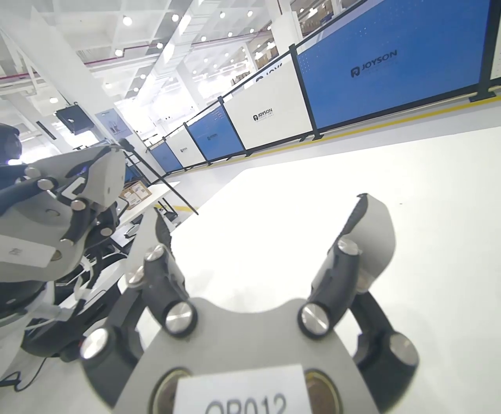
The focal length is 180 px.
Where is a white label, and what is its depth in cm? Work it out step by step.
Position in the image: (277, 390)
Endpoints: (177, 389), (306, 389)
Apparent span = 306 − 177 = 129 px
Physical span ≈ 3.3 cm
Distance from the camera = focal length × physical span / apparent span = 180 × 3.3 / 129 = 4.6 cm
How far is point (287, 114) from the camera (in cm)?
234.6
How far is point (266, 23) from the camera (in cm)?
489.2
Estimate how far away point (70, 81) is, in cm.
247.3
